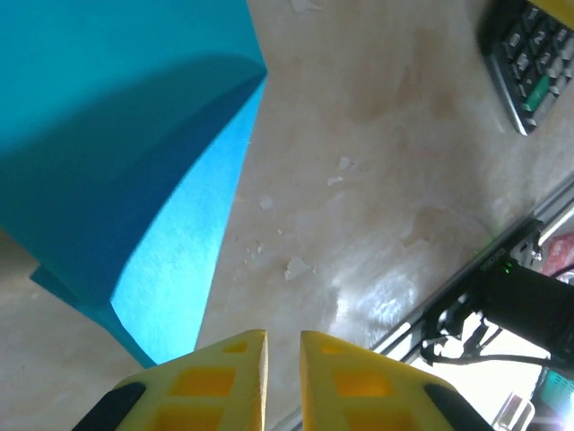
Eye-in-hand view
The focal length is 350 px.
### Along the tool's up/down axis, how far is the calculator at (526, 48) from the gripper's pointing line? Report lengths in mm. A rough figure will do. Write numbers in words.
Up seventy-one millimetres

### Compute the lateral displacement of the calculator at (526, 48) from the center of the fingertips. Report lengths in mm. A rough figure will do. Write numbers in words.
Right one hundred forty-nine millimetres

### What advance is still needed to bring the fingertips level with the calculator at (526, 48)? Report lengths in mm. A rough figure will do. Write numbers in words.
One hundred seventy millimetres

